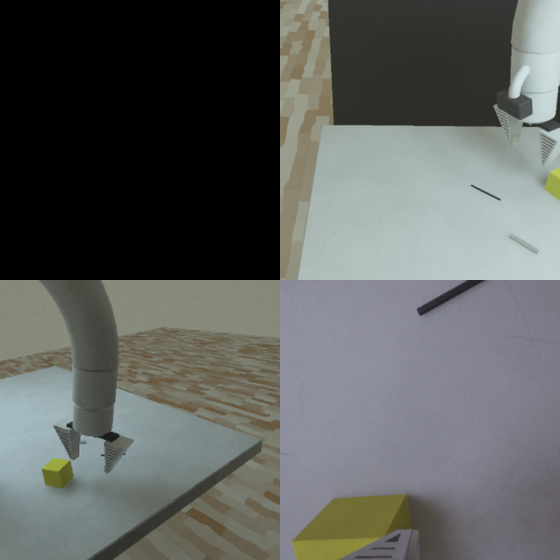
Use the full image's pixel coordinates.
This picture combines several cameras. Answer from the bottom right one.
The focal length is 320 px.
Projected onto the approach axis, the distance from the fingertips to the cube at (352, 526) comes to 2cm.
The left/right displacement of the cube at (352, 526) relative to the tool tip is 6cm to the left.
